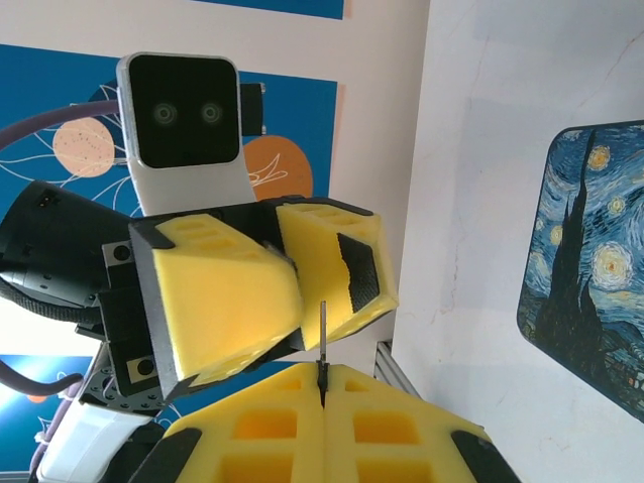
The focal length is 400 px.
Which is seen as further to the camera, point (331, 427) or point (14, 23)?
point (14, 23)

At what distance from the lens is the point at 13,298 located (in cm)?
21.4

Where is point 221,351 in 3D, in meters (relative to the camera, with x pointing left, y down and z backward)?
(0.024, 0.026, -0.094)

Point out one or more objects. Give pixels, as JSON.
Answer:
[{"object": "key", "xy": [322, 338]}]

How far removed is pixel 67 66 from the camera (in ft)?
2.146

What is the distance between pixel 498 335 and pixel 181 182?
1.169 ft

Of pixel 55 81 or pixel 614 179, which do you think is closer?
pixel 614 179

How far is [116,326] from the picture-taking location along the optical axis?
0.146 meters

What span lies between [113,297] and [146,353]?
0.026 meters

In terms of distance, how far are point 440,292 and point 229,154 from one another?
0.429 meters

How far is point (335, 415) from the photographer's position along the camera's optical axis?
0.068 meters

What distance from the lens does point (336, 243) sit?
0.387 ft

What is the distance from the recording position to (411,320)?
0.633 metres

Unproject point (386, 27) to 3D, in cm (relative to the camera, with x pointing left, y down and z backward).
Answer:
(-11.5, -38.4, -70.7)

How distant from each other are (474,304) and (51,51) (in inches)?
29.80

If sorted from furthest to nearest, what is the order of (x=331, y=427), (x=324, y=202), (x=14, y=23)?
(x=14, y=23)
(x=324, y=202)
(x=331, y=427)

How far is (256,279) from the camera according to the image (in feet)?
0.303

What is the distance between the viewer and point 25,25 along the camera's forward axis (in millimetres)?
638
